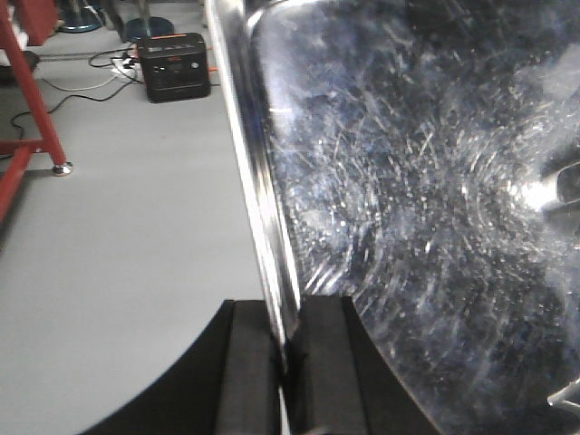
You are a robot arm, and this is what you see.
true distance the point at (438,24) to the silver tray at pixel (426,207):
88 millimetres
depth at the silver tray at pixel (426,207):
186 millimetres
camera range to the point at (63,162):
2039 millimetres
nearer of the point at (373,115) and the point at (82,288):
the point at (373,115)
the point at (438,24) distance from lens:
208 millimetres
the point at (405,118) range from camera:
190 millimetres
the point at (149,156) distance to camera:
2010 millimetres
